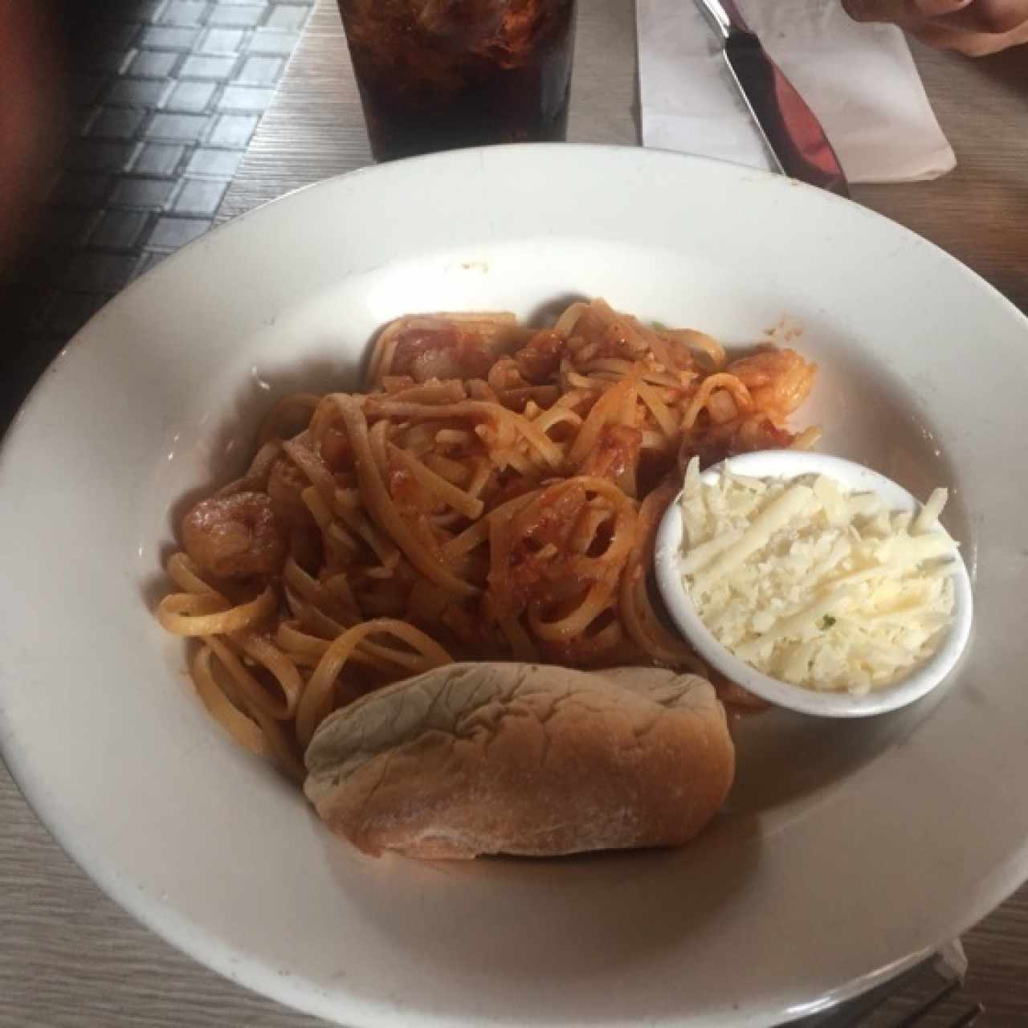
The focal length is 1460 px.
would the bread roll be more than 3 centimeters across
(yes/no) yes
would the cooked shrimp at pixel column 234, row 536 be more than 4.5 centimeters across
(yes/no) no
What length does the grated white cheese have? 7 centimeters
